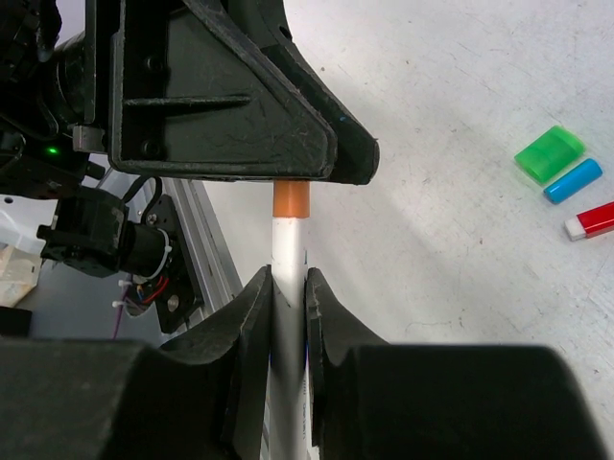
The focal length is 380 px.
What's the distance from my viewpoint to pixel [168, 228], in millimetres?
Its depth is about 500 millimetres.
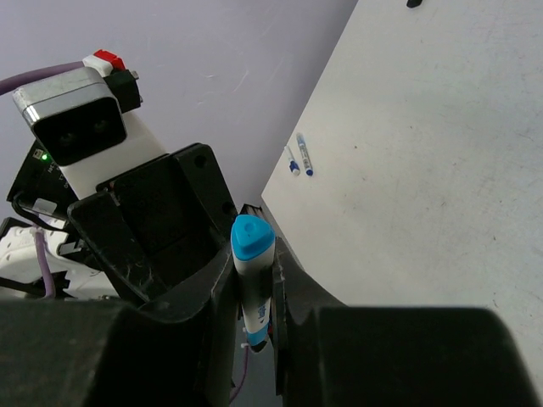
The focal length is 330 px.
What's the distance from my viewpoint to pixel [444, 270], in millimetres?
Its depth is about 329 millimetres.
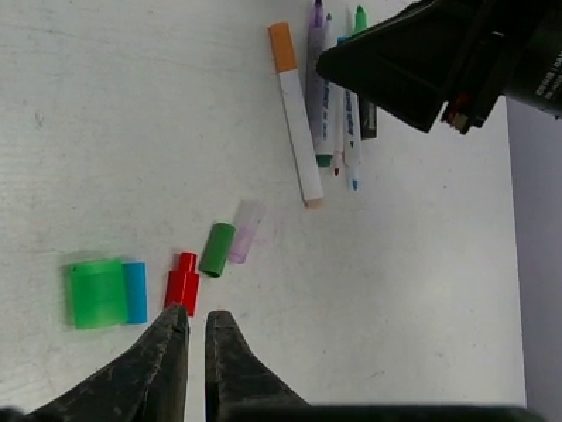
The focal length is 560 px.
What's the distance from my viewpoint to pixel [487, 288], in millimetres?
Its depth is about 639 millimetres.
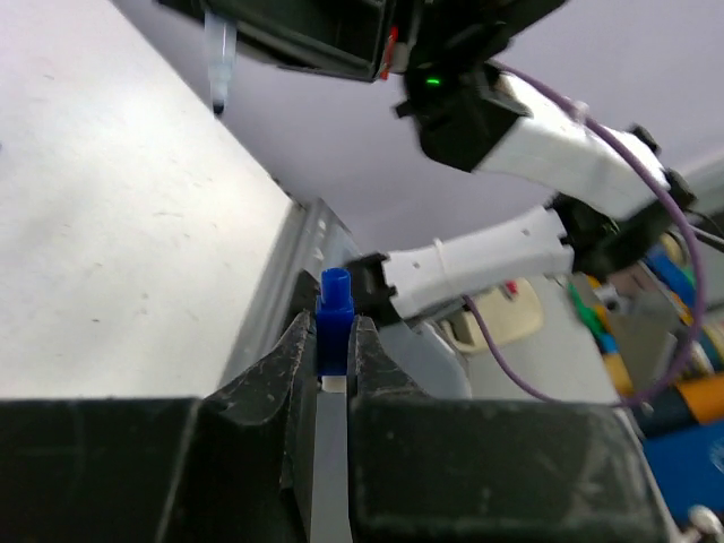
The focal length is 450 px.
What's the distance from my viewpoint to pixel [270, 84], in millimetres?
Its depth is about 666 millimetres.
